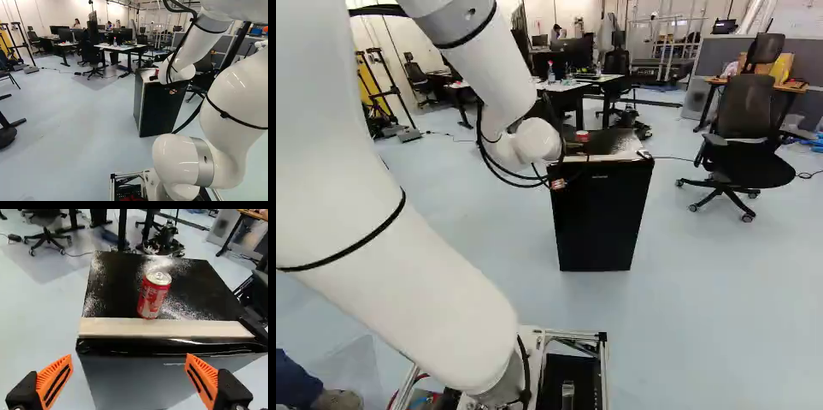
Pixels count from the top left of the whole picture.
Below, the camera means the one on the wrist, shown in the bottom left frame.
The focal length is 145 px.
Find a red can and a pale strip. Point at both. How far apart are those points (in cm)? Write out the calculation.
Red can: at (153, 294), depth ~ 29.4 cm
Pale strip: at (166, 329), depth ~ 33.7 cm
Difference in the image plane ~ 8.0 cm
Depth difference = 33.7 - 29.4 = 4.3 cm
Straight-line distance = sqrt(difference in the image plane**2 + depth difference**2) = sqrt(8.0**2 + 4.3**2) = 9.1 cm
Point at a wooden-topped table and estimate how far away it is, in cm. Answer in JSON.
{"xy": [259, 215], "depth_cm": 203.4}
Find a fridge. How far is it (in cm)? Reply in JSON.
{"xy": [141, 371], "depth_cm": 37.7}
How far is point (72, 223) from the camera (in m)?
2.50
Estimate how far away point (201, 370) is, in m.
0.14
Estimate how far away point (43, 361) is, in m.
1.04
